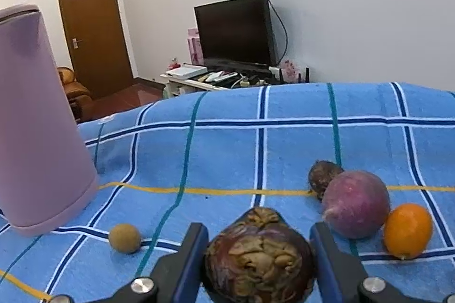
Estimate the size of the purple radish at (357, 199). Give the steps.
True size ≈ 4.9 cm
Endpoints: (340, 235), (371, 173)
Size in the image = √((371 − 340)² + (235 − 173)²) = 69 px
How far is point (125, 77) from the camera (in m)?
3.986
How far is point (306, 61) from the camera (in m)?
1.634
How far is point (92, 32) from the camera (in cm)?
341.1
